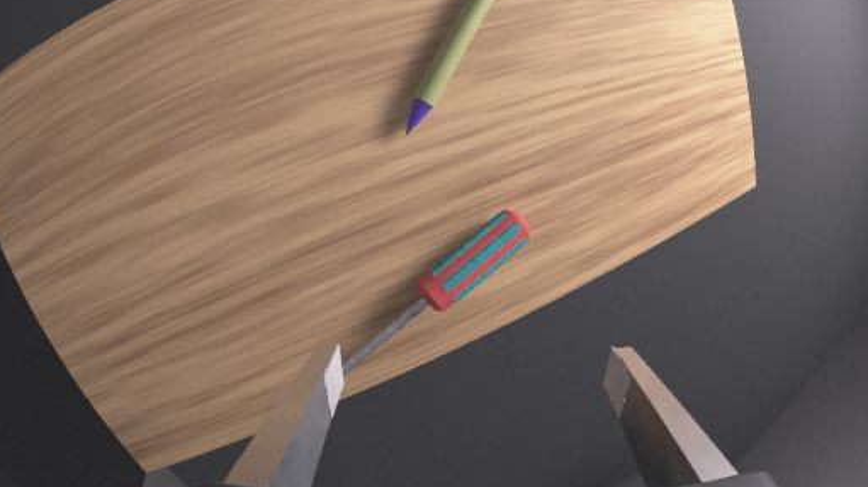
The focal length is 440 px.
Exercise: find the lateral displacement from the fingertips to the screwdriver. [centimetres] Answer in JSON. Use signs: + is right.

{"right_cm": -0.6}

how far left or right do the fingers have to go to be in line with the spot at pixel (123, 313)
[centimetres] Answer in JSON. Count right as positive.

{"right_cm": -16.1}

From the wrist camera view, how far is the pen from the fingertips (centimetres)? Answer in JSON.

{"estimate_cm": 14.4}

how far is the screwdriver in front of gripper along the direction its pointing
[centimetres] Answer in JSON.

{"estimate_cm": 5.5}

would 6cm of forward travel leave the gripper short of the spot at pixel (503, 282)
Answer in JSON.

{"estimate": true}

Tell me how far into the scene the spot at pixel (770, 182) sits, measured from the camera. [centimetres] Answer in JSON.

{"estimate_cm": 30.0}

Forward distance along the gripper's pointing direction, fingertips to the spot at pixel (123, 313) (centimetres)? Answer in JSON.

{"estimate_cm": 1.7}

